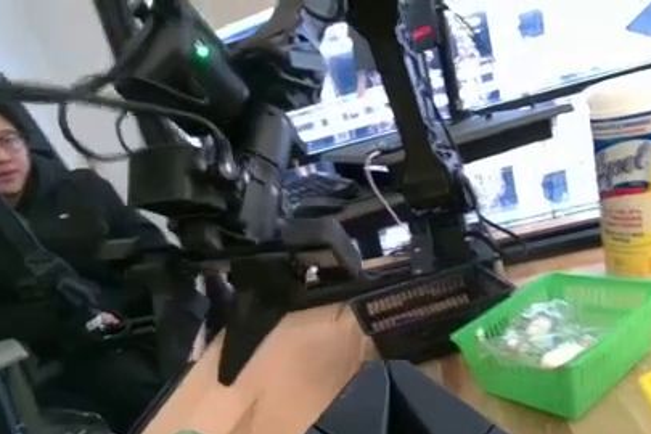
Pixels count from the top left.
width of the green basket? In centimeters, please. 16.9
Camera-to-green basket range? In centimeters, please. 46.4
